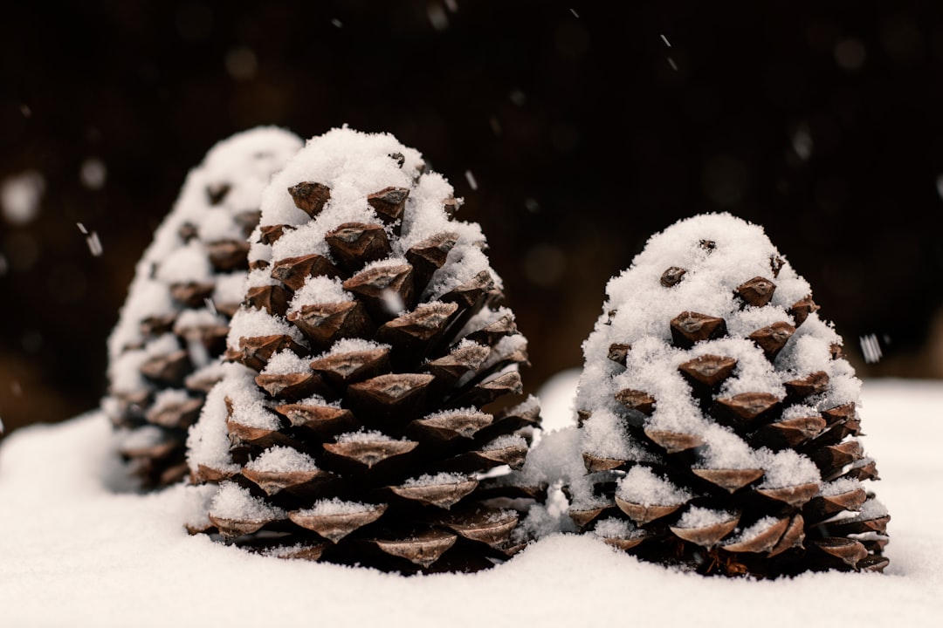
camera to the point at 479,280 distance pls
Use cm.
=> 28.8
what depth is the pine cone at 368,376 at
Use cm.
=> 27.3
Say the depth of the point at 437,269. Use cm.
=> 29.0
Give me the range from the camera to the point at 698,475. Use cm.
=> 26.5
